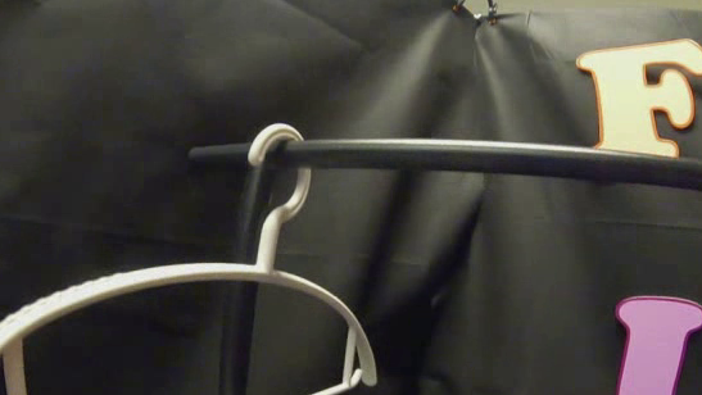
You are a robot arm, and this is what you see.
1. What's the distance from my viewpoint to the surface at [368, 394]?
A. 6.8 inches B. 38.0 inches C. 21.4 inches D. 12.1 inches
C.
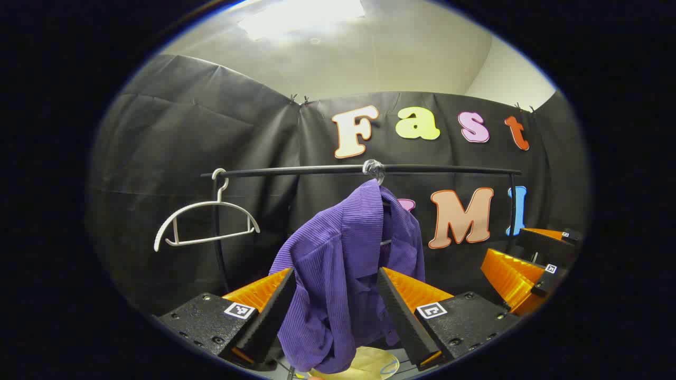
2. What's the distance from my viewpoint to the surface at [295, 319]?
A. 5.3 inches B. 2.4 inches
A.
